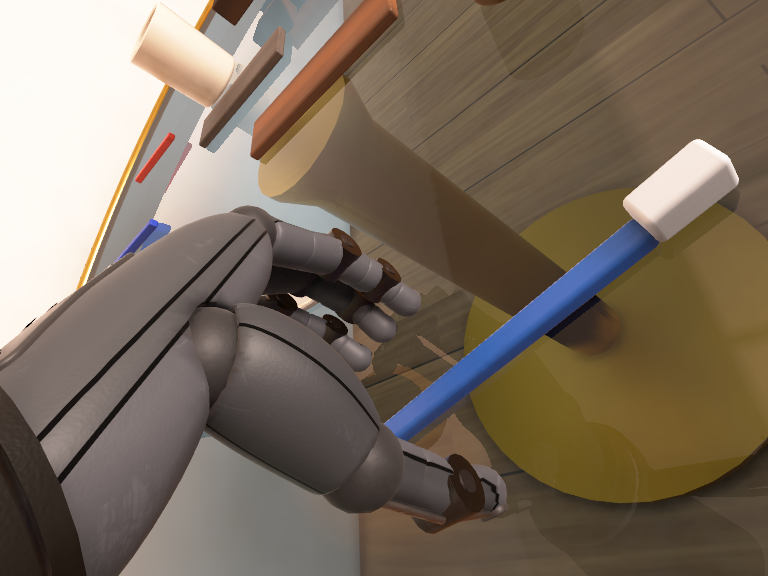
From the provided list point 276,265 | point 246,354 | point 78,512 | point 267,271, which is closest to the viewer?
point 78,512

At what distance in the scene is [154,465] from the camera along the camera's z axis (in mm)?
62

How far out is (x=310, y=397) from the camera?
0.263ft

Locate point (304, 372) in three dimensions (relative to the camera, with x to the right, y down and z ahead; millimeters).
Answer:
(-14, 15, 80)

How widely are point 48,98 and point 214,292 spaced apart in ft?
3.848

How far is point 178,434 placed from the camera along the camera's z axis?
65 mm

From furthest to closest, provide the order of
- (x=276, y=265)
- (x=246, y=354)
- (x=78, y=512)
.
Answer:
(x=276, y=265) > (x=246, y=354) > (x=78, y=512)

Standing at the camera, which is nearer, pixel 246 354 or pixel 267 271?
pixel 246 354

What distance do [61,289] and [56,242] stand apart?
0.313 ft

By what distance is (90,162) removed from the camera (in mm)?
973

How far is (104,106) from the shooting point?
1.054 meters

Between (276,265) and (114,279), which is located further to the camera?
(276,265)

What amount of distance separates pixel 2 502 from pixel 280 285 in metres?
0.110

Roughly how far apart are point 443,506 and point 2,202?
1014 mm

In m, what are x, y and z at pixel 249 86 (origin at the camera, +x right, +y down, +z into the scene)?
(-0.123, -0.184, 0.423)

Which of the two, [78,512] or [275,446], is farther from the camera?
[275,446]

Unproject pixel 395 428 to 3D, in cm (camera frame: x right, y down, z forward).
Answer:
(0.4, 4.7, 15.4)

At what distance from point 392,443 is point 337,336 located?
3.21 inches

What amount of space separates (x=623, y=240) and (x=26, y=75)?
1226mm

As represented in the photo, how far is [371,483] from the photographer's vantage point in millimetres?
88

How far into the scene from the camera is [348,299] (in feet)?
0.563

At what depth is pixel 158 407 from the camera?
0.064 meters

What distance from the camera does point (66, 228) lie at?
881mm
